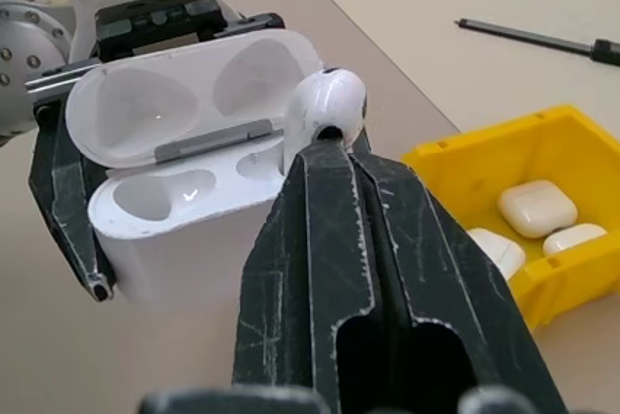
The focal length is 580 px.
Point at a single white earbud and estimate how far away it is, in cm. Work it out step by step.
Pixel: (325, 108)
Edges: (285, 118), (364, 118)
Span in the image = 364 - 285 = 79 px
Physical span ≈ 1.7 cm
Distance = focal length * physical span / span in the image = 580 * 1.7 / 79 = 12.5 cm
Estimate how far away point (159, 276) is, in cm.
11.5
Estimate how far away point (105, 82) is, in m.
0.12
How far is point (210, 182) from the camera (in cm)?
12.1
